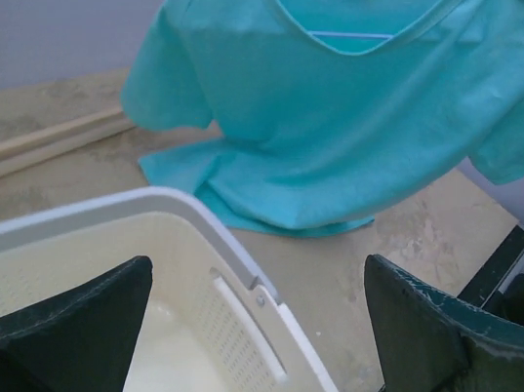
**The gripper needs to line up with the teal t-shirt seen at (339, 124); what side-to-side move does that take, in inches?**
3.2 in to the right

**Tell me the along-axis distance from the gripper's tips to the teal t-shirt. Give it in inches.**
10.9 in

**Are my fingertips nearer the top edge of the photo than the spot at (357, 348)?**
yes

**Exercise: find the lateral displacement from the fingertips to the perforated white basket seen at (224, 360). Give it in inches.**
1.8 in to the left

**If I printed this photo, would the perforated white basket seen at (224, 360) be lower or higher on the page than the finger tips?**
lower

